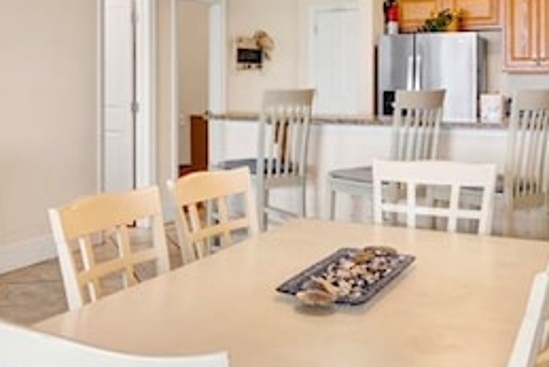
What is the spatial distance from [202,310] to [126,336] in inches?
9.2

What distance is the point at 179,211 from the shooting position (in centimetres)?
221

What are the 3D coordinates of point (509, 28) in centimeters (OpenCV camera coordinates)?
(193, -133, 636)

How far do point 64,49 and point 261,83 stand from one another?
3203 mm

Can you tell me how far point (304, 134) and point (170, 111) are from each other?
2.19 metres

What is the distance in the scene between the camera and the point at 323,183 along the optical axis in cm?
454

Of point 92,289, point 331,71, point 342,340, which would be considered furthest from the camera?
point 331,71

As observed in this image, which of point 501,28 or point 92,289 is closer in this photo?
point 92,289

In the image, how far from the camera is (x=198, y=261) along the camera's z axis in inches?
81.8

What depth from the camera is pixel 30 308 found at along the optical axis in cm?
384

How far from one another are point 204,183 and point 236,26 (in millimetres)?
5007

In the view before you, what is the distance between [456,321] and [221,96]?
5384mm

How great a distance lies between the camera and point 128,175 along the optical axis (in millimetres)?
6084

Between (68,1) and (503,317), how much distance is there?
3922 millimetres

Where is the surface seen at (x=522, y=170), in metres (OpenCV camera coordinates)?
(1.22, -0.09, 3.94)

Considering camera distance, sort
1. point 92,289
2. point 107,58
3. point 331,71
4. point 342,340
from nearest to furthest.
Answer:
point 342,340 → point 92,289 → point 107,58 → point 331,71

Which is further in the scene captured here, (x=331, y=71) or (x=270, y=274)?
(x=331, y=71)

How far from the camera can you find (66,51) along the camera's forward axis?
15.8 feet

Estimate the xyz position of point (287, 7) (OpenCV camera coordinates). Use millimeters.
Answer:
(138, -1998, 8048)

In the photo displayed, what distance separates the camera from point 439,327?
1658mm

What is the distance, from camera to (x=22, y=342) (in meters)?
0.96

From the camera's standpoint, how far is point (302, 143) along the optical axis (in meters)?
4.20

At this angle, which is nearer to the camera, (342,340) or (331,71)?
(342,340)
